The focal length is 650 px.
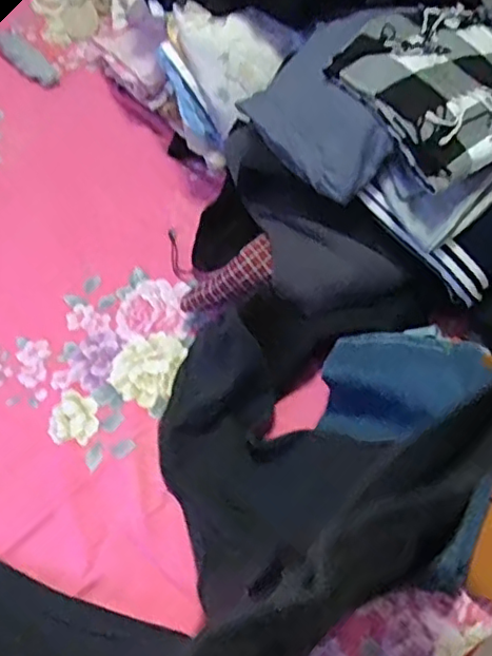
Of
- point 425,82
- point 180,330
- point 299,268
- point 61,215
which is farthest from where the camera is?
point 61,215

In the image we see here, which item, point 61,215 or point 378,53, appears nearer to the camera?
point 378,53

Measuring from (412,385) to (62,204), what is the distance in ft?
2.260

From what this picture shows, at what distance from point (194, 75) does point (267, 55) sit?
111 mm

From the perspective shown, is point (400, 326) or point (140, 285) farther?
point (140, 285)

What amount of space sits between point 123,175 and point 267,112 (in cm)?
38.2

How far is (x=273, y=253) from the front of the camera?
2.923 ft

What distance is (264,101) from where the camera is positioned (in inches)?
34.57

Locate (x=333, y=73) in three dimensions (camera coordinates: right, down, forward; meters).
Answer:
(0.112, -0.327, 0.821)

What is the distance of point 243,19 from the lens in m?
0.933

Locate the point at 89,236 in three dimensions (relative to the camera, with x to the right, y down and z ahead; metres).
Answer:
(-0.262, -0.153, 1.099)

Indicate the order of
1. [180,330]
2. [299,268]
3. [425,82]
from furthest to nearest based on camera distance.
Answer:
[180,330]
[299,268]
[425,82]

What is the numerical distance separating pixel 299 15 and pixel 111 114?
1.481 ft

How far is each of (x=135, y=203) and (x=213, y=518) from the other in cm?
57.7

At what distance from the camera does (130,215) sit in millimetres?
1115

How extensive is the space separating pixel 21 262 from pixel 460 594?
2.625ft

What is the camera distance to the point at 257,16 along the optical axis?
0.935 meters

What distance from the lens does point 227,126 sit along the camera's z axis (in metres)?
0.978

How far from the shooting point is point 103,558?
0.787 meters

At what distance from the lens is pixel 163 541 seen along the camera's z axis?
80.0cm

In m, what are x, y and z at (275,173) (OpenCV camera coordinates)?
(0.041, -0.213, 0.890)

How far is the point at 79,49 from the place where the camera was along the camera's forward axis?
135.4cm

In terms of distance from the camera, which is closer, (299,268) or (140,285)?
(299,268)
